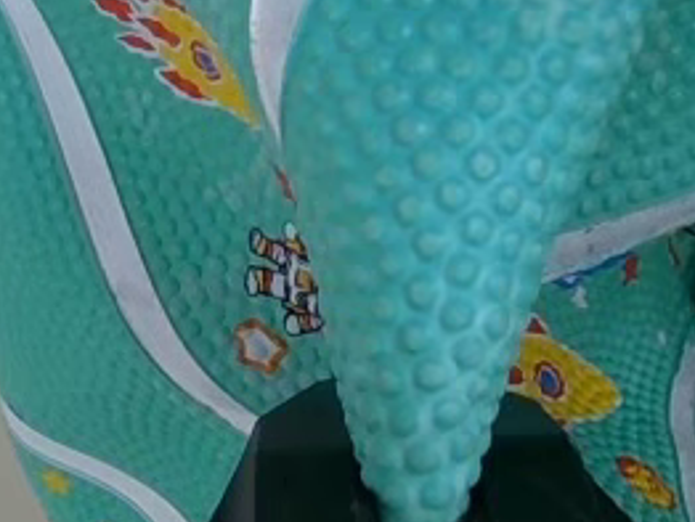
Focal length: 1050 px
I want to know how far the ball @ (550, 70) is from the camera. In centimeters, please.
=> I'd say 7 cm.
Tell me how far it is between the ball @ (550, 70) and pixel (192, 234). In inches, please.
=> approx 2 in
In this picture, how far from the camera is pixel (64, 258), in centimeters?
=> The camera is 12 cm from pixel (64, 258).
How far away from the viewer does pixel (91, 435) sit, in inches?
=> I'd say 5 in.
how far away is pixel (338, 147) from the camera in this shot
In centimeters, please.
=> Close to 7 cm.
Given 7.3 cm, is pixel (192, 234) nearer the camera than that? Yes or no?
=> No
